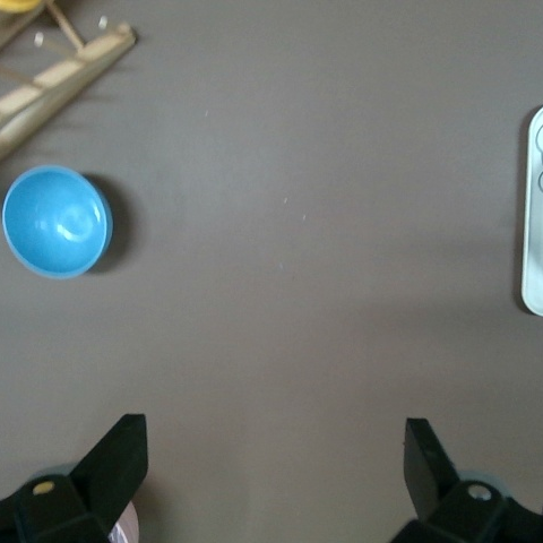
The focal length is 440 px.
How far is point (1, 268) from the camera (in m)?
0.611
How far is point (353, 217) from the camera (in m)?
0.574
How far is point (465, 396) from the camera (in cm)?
60.1
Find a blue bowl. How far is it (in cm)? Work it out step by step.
Location: (55, 215)
Endpoints: (14, 181), (95, 262)
Apparent size = √((95 - 14)² + (262 - 181)²) = 115 px
Real size ≈ 13.7 cm
Distance = focal length · real size / apparent size = 440 · 13.7 / 115 = 52.4 cm
